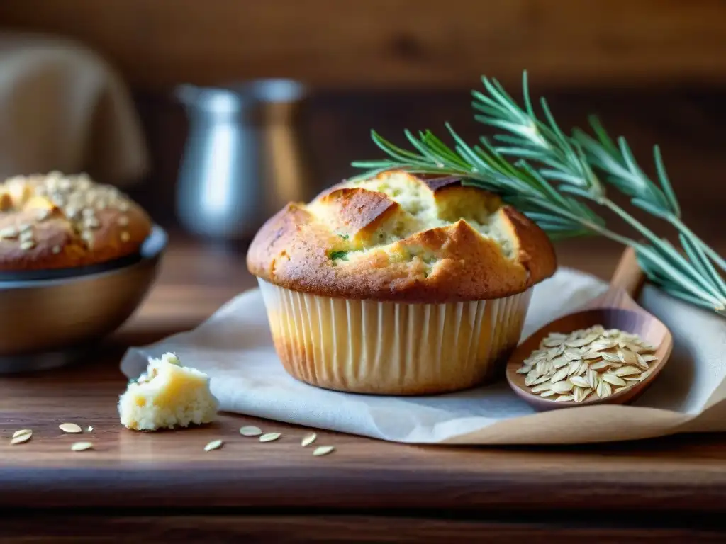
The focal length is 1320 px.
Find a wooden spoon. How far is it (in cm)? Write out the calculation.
Position in the image: (610, 319)
Edges: (521, 397), (643, 279)
Size in the image = sqrt((643 - 521)**2 + (397 - 279)**2) = 170 px
Physical size ~ 4.9 cm
Distance from the camera = focal length * physical size / size in the image = 1320 * 4.9 / 170 = 38.0 cm
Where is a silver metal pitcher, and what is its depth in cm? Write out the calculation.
Position in the image: (242, 156)
Edges: (214, 236), (266, 81)
Size in the image = sqrt((266 - 214)**2 + (236 - 81)**2) = 163 px
Physical size ~ 6.8 cm
Distance from the camera = focal length * physical size / size in the image = 1320 * 6.8 / 163 = 55.1 cm
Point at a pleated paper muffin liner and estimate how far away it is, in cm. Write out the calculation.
Position in the image: (393, 340)
Edges: (274, 338), (515, 344)
Size in the image = sqrt((515 - 274)**2 + (344 - 338)**2) = 241 px
Physical size ~ 6.7 cm
Distance from the camera = focal length * physical size / size in the image = 1320 * 6.7 / 241 = 36.7 cm
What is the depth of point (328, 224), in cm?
37.4
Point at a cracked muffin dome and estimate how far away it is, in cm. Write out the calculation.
Position in the image: (401, 242)
Edges: (253, 240), (551, 246)
Size in the image = sqrt((551 - 253)**2 + (246 - 240)**2) = 298 px
Physical size ~ 8.2 cm
Distance from the camera = focal length * physical size / size in the image = 1320 * 8.2 / 298 = 36.3 cm
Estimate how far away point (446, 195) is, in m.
0.38
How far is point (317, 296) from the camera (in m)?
0.36
